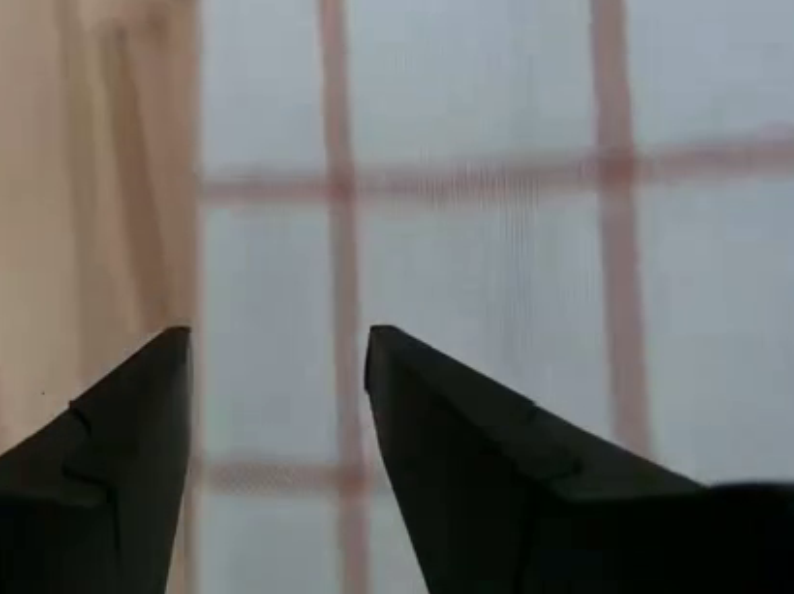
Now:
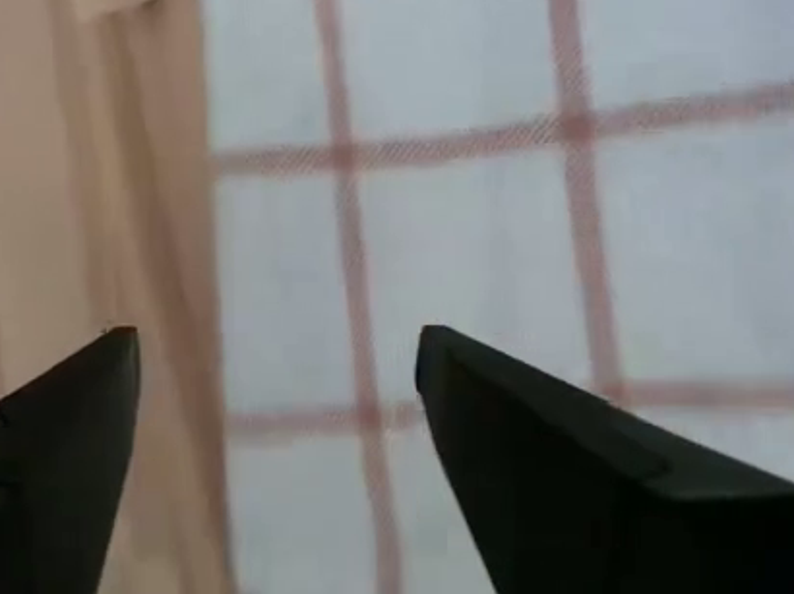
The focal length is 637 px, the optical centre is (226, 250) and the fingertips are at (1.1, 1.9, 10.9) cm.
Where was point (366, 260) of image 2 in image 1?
[360, 294]
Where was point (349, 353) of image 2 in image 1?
[334, 398]
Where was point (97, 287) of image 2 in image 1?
[89, 322]
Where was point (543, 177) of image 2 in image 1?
[572, 212]
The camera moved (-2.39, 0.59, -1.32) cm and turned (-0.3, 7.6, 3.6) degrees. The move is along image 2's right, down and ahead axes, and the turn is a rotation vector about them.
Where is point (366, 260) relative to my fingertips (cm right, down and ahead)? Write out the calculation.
In image 1: (360, 294)
Lens distortion: small
Without the rotation = (360, 294) rotated by (0.3, -7.6, -3.6) degrees = (276, 284)
Disparity in x = 276 − 366 = -90 px
Pixels from centre = 276 − 226 = 50 px
Depth = (focal length × move right − pixels from centre × move ahead) ÷ disparity = (637 × (-2.39) − 50 × (-1.32)) ÷ (-90) = (-1522.43 − (-66)) ÷ (-90) = -1456.43 ÷ (-90) = 16.2 cm
Right of the camera = (x − centre x) × depth ÷ focal length = (366 − 226) × 16.2 ÷ 637 = 3.6 cm
Down from the camera = (y − centre y) × depth ÷ focal length = (260 − 250) × 16.2 ÷ 637 = 0.3 cm
Offset = (right, down, depth) − fingertips = (3.6, 0.3, 16.2) − (1.1, 1.9, 10.9) = (2.5, -1.6, 5.3) cm
Between the fingers? no
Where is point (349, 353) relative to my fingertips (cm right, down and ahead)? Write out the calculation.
In image 1: (334, 398)
Lens distortion: small
Without the rotation = (334, 398) rotated by (0.3, -7.6, -3.6) degrees = (257, 388)
Disparity in x = 257 − 349 = -92 px
Pixels from centre = 257 − 226 = 31 px
Depth = (focal length × move right − pixels from centre × move ahead) ÷ disparity = (637 × (-2.39) − 31 × (-1.32)) ÷ (-92) = (-1522.43 − (-40.92)) ÷ (-92) = -1481.51 ÷ (-92) = 16.1 cm
Right of the camera = (x − centre x) × depth ÷ focal length = (349 − 226) × 16.1 ÷ 637 = 3.1 cm
Down from the camera = (y − centre y) × depth ÷ focal length = (353 − 250) × 16.1 ÷ 637 = 2.6 cm
Offset = (right, down, depth) − fingertips = (3.1, 2.6, 16.1) − (1.1, 1.9, 10.9) = (2.0, 0.7, 5.2) cm
Between the fingers? no
